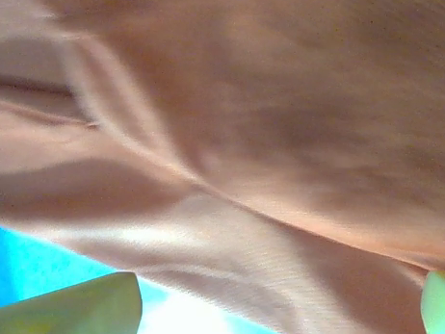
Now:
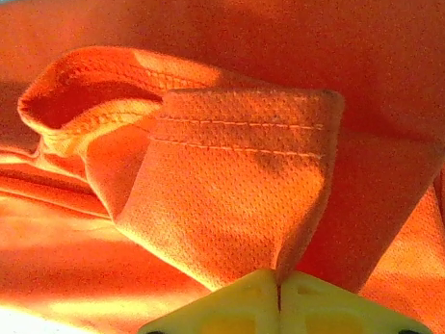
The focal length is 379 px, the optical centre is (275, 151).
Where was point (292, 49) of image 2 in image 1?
out of view
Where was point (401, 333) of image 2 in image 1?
on the gripper
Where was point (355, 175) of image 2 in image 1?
out of view
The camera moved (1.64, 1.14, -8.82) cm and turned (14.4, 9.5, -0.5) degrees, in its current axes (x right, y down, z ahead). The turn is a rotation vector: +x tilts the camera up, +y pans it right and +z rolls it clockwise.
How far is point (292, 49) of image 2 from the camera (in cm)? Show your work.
Match in image 1: out of view, so can't triangulate
Estimated depth ≈ 16.3 cm
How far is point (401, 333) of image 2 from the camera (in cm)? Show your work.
Match in image 1: it moves with the camera, so can't triangulate
Estimated depth ≈ 6.2 cm
